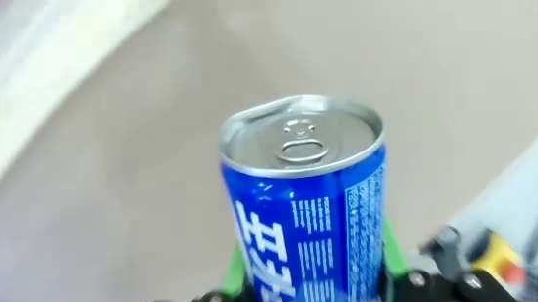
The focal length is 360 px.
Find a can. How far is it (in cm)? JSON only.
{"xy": [303, 156], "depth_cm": 9.1}
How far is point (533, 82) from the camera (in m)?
0.33
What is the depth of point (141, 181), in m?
0.28
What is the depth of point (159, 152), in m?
0.28
